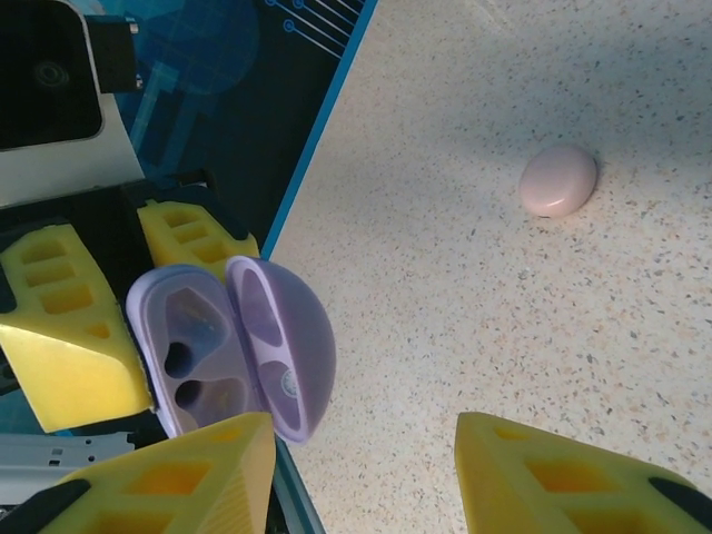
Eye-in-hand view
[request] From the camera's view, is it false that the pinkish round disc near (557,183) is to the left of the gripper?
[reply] yes
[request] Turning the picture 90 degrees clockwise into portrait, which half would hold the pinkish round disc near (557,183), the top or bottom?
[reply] bottom
